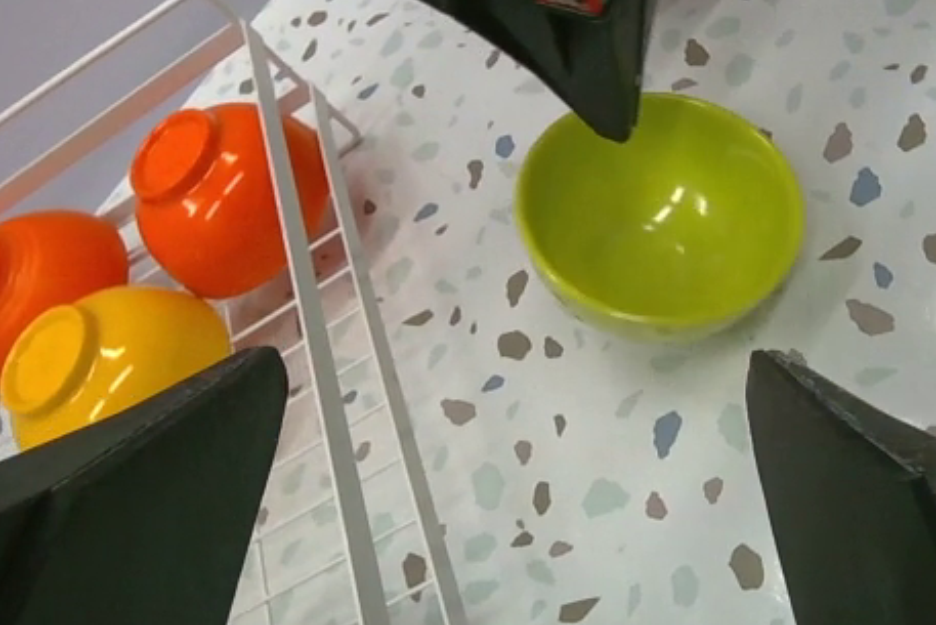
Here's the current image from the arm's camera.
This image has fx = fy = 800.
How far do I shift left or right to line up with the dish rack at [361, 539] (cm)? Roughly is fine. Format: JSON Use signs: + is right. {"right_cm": -5}
